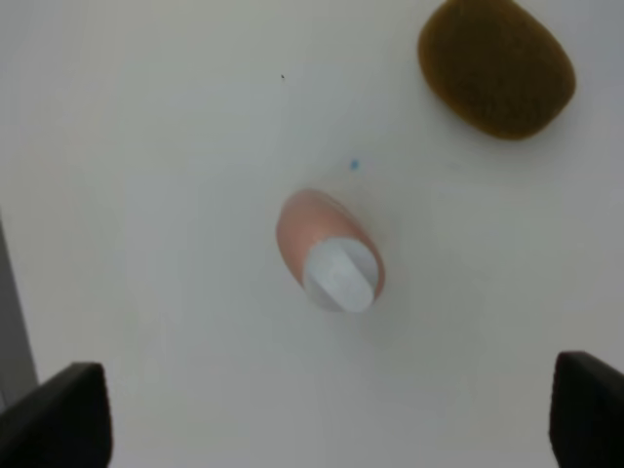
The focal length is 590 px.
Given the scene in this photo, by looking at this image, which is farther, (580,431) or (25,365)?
(25,365)

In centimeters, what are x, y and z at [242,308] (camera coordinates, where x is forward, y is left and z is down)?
(32.6, 4.0, 4.0)

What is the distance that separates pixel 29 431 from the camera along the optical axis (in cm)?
9.0

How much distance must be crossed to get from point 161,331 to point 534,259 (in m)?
0.209

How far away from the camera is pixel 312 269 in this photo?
0.733 feet

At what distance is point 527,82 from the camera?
0.924ft

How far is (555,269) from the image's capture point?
33.2cm

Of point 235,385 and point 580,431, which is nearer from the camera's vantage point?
point 580,431

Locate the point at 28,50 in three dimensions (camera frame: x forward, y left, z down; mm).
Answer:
(298, 142, -92)

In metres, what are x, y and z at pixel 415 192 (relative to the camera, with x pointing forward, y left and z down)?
(0.320, -0.054, -0.023)

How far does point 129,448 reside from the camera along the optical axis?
33.6cm

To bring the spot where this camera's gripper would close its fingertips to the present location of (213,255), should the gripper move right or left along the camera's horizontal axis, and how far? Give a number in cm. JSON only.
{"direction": "left", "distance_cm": 5.7}

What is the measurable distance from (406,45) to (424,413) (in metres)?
0.204

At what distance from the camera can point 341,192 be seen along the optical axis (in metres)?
0.318

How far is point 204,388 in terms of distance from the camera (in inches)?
13.09

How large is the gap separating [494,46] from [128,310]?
229mm

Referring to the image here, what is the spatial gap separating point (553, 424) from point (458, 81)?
0.196 metres

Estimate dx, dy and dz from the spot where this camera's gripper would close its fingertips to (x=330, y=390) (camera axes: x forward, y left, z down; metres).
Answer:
(0.216, -0.006, 0.058)

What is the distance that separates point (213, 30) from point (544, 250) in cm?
21.2

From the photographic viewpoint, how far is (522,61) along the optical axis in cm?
28.0

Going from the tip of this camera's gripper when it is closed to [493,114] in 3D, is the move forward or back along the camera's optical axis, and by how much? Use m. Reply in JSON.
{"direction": "forward", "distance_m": 0.165}

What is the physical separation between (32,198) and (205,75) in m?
0.110

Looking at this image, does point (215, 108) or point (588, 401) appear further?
point (215, 108)

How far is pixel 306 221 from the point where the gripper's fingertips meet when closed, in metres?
0.138

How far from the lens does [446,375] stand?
0.339m
